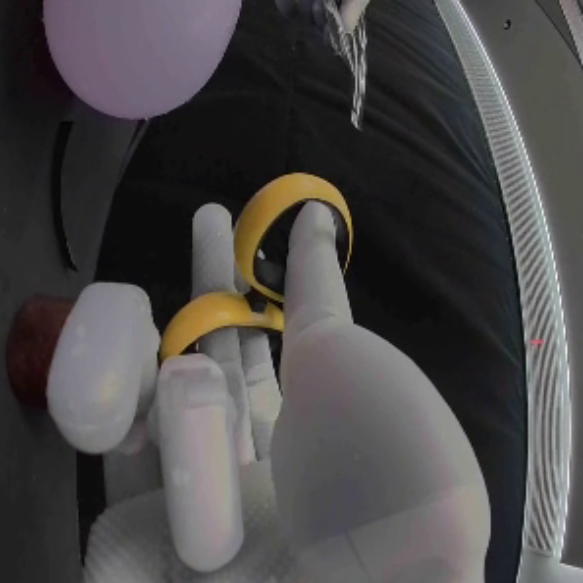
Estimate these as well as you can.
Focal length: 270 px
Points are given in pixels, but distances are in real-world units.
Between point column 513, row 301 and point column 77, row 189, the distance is 162.1 cm.
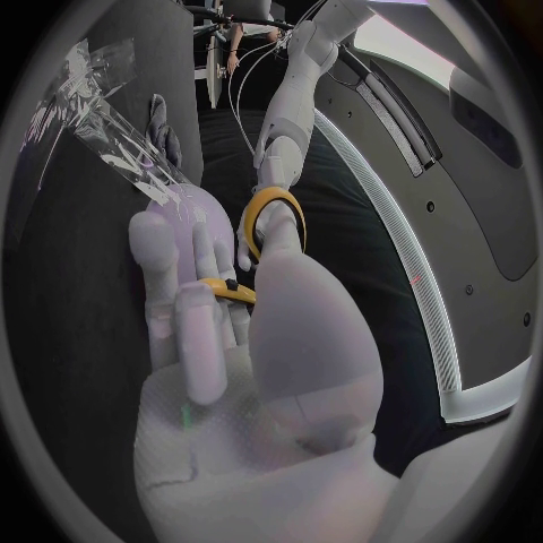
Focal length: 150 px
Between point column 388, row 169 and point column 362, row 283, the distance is 102.3 cm.
